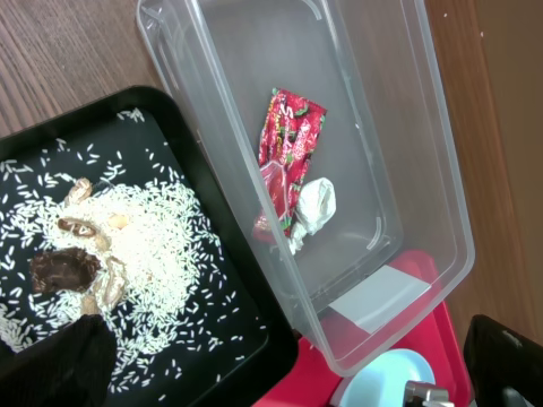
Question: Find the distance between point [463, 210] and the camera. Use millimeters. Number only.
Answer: 327

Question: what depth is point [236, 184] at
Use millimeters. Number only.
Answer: 264

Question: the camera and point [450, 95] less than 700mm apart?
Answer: yes

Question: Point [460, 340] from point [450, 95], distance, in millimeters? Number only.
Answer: 348

